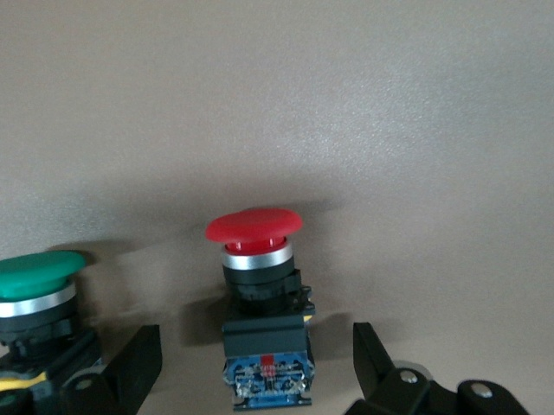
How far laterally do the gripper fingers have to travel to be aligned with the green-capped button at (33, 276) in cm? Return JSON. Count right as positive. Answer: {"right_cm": -8.7}
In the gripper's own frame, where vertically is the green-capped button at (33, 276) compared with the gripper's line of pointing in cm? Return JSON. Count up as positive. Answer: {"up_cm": 3.6}
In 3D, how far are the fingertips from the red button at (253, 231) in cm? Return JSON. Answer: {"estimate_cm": 6.0}
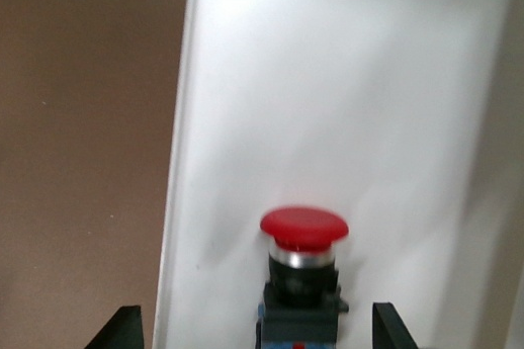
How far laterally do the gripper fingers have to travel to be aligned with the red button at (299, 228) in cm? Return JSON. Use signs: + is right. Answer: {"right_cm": 1.9}
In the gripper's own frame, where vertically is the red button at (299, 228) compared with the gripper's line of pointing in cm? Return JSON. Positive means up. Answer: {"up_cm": 3.0}
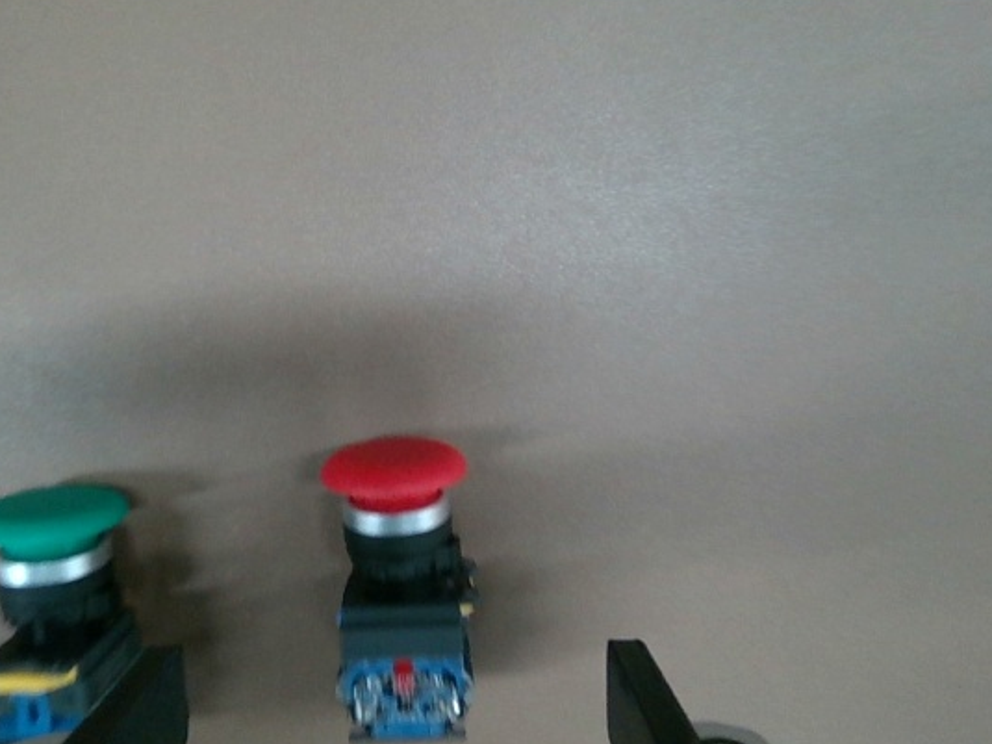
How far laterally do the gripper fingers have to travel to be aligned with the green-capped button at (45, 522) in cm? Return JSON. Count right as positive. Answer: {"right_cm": -9.4}
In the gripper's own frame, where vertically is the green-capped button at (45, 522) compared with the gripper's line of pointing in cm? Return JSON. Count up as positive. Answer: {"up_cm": 2.3}
